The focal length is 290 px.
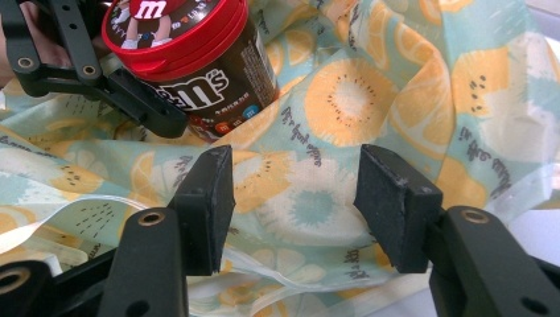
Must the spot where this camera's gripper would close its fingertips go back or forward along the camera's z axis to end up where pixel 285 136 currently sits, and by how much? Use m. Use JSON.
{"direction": "forward", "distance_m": 0.039}

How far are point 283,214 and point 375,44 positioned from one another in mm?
82

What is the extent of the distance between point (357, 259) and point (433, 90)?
7.0 centimetres

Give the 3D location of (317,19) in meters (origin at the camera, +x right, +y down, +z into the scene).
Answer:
(0.026, -0.094, 0.192)

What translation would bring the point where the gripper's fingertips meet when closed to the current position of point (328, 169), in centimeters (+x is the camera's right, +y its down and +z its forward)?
(1.3, -0.4, 1.3)

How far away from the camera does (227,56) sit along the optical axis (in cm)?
12.3

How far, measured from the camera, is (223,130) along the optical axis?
15.8cm

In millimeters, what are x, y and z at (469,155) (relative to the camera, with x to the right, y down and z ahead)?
(61, -1, 91)

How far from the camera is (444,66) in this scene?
88 mm

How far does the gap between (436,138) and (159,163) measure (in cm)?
12.1

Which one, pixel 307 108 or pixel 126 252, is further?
pixel 307 108

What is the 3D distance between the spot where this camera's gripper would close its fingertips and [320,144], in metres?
0.037

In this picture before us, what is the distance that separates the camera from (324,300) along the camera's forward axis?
12.4cm

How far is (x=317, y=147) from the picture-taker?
14.2 cm

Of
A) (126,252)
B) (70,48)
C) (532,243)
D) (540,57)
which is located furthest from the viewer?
(70,48)

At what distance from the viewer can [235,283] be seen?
0.448 feet

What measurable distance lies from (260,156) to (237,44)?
1.99 inches

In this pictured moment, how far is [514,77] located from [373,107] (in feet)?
0.201

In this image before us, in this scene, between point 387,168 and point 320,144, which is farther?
point 320,144

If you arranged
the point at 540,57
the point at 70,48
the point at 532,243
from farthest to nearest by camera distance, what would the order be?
the point at 70,48, the point at 532,243, the point at 540,57

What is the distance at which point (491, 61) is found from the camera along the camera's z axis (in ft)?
0.307

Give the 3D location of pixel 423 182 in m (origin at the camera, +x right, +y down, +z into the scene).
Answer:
(0.037, 0.006, 0.073)

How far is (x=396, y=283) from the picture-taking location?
117 millimetres

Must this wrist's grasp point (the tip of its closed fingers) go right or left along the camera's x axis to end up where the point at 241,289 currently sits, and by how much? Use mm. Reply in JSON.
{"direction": "left", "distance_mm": 26}

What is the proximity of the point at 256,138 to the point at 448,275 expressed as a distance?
0.112 m

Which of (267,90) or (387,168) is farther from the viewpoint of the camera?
(267,90)

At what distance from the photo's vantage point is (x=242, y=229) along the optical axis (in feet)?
0.408
